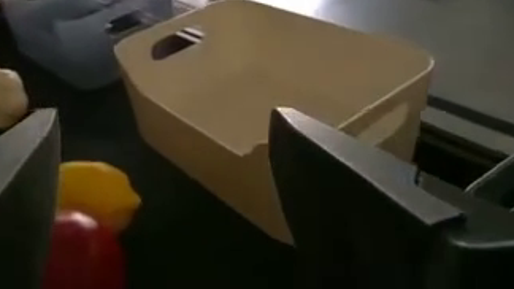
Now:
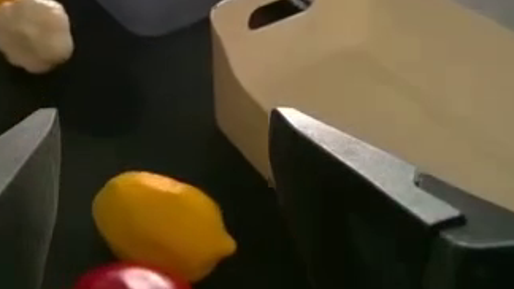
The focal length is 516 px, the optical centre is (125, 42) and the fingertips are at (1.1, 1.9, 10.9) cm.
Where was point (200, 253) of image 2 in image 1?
[113, 205]
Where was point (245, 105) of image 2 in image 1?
[156, 115]
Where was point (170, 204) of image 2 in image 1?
[92, 174]
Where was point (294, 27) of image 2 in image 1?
[192, 56]
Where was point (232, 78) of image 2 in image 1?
[142, 96]
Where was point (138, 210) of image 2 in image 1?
[71, 183]
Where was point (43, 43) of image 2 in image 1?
[3, 101]
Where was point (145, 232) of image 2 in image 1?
[76, 198]
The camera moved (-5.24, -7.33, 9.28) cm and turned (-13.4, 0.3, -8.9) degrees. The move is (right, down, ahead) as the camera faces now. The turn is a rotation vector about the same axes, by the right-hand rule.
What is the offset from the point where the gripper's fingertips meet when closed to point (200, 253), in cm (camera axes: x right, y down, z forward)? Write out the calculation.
Same point in image 1: (113, 205)
Lens distortion: small
Without the rotation = (113, 205) rotated by (13.4, -0.3, 8.9) degrees = (96, 76)
Disparity in y = 76 - 253 = -177 px
Pixels from centre = 76 - 42 = 34 px
Depth = (focal length * move down - pixels from centre * move ahead) / disparity = (516 * (-7.33) - 34 * 9.28) / (-177) = (-3782.28 - 315.52) / (-177) = -4097.8 / (-177) = 23.2 cm
Right of the camera = (x - centre x) * depth / focal length = (200 - 125) * 23.2 / 516 = 3.4 cm
Down from the camera = (y - centre y) * depth / focal length = (253 - 42) * 23.2 / 516 = 9.5 cm
From the fingertips = (right, down, depth) - fingertips = (3.4, 9.5, 23.2) - (1.1, 1.9, 10.9) = (2.3, 7.6, 12.3) cm
Would the fingertips close on that exact spot? no
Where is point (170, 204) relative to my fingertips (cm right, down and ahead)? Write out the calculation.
Same point in image 1: (92, 174)
Lens distortion: small
Without the rotation = (92, 174) rotated by (13.4, -0.3, 8.9) degrees = (80, 44)
Disparity in y = 44 - 204 = -160 px
Pixels from centre = 44 - 42 = 2 px
Depth = (focal length * move down - pixels from centre * move ahead) / disparity = (516 * (-7.33) - 2 * 9.28) / (-160) = (-3782.28 - 18.56) / (-160) = -3800.84 / (-160) = 23.8 cm
Right of the camera = (x - centre x) * depth / focal length = (170 - 125) * 23.8 / 516 = 2.1 cm
Down from the camera = (y - centre y) * depth / focal length = (204 - 42) * 23.8 / 516 = 7.5 cm
From the fingertips = (right, down, depth) - fingertips = (2.1, 7.5, 23.8) - (1.1, 1.9, 10.9) = (1.0, 5.6, 12.9) cm
Would the fingertips close on that exact spot? no
